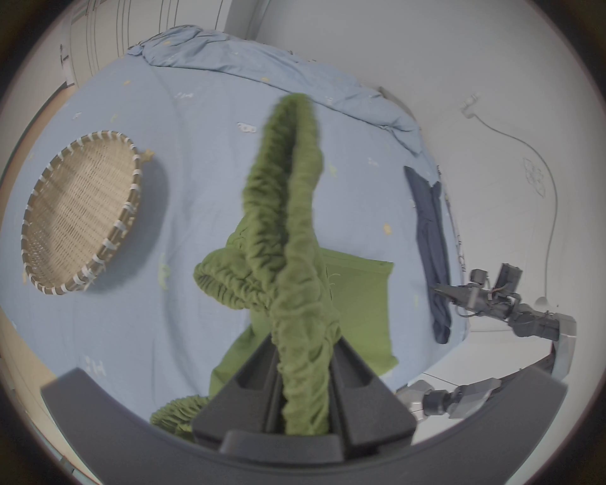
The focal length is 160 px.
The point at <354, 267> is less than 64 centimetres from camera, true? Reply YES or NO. YES
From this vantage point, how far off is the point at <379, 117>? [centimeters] 58.1
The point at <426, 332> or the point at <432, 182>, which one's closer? point at <426, 332>
